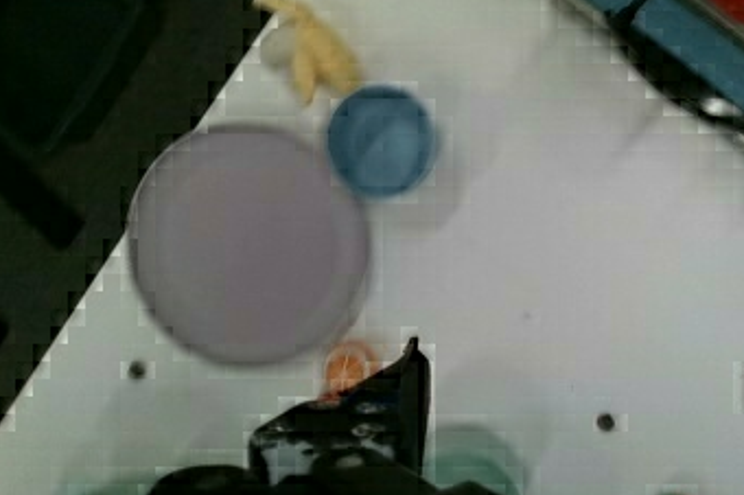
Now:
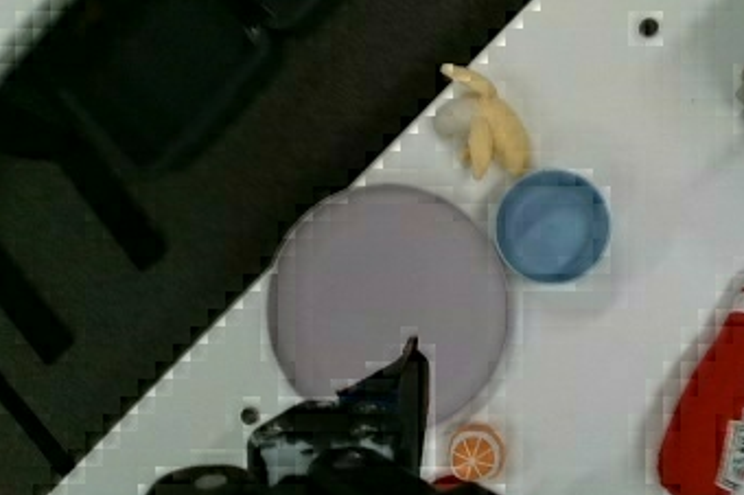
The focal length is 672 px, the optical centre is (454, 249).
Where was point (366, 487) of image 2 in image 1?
on the gripper
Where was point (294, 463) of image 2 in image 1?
on the gripper
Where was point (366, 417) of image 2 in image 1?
on the gripper
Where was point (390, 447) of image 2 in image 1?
on the gripper
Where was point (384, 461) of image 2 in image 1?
on the gripper
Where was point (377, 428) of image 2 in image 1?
on the gripper
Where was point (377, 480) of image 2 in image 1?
on the gripper
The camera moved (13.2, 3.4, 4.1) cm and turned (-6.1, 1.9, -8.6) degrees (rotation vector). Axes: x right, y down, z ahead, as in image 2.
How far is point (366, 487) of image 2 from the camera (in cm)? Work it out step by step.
Same point in image 1: it moves with the camera, so can't triangulate
Estimated depth ≈ 9.4 cm
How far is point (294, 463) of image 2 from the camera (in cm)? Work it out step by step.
Same point in image 1: it moves with the camera, so can't triangulate
Estimated depth ≈ 10.6 cm
